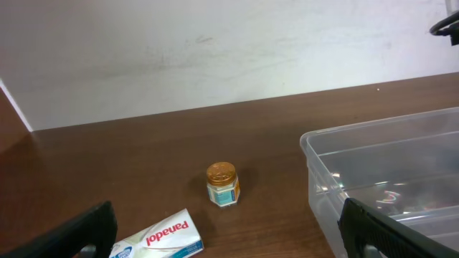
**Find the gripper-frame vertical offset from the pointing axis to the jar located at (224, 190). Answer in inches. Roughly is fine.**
5 in down

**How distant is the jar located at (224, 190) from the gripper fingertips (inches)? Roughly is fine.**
around 9 in

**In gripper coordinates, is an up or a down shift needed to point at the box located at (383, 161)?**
down

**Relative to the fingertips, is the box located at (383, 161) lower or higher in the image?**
higher

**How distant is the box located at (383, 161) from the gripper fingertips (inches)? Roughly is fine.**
around 11 in

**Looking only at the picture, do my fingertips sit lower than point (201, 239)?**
no

